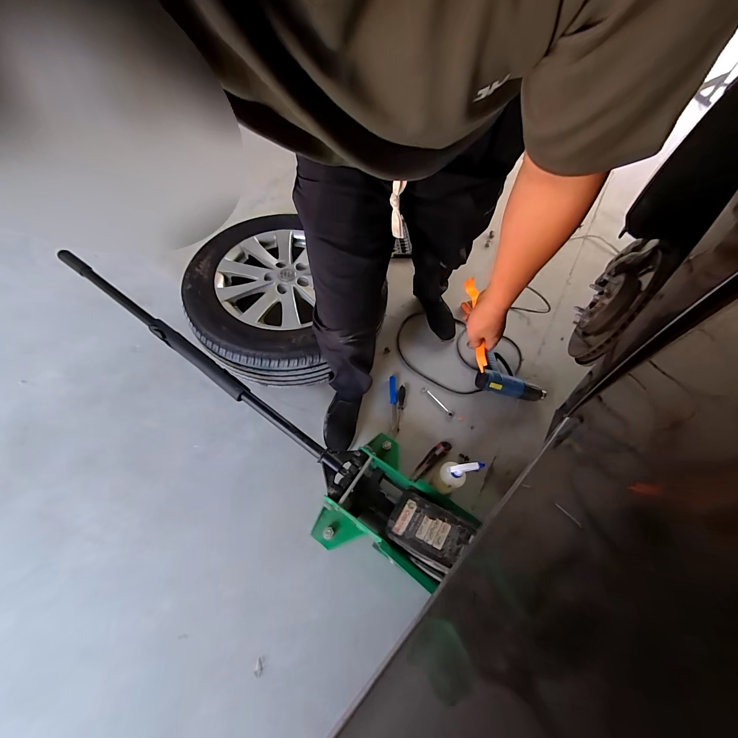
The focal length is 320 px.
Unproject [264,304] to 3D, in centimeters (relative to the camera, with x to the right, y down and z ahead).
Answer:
(-35.1, -21.5, 106.4)

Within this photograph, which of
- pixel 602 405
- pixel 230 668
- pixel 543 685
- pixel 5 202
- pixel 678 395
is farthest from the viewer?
pixel 5 202

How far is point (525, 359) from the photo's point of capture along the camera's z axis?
4.294ft

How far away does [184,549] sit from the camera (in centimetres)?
90.6

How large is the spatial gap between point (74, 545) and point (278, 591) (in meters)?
0.601

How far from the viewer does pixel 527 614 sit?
2.414 ft

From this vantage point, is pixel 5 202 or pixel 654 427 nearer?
pixel 654 427

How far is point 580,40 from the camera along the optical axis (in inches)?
6.88

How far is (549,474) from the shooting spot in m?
0.896

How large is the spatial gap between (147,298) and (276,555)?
4.108 ft

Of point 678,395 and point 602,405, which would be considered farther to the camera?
point 602,405

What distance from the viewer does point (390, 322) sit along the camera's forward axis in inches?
51.91

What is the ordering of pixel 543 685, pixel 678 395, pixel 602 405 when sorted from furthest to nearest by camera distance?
pixel 602 405, pixel 678 395, pixel 543 685

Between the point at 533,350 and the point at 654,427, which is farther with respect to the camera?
the point at 533,350

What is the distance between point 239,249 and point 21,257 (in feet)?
2.620

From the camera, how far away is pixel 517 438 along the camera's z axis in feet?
3.715

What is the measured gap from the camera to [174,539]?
92.2 centimetres

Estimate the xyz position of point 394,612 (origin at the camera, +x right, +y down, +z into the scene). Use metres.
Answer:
(0.065, 0.624, 0.815)

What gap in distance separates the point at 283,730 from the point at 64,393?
48.04 inches

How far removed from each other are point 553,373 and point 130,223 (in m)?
2.002

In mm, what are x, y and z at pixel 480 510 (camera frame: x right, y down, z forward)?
(334, 427, 955)

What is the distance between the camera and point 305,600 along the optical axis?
0.846 metres

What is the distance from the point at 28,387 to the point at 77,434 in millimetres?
246
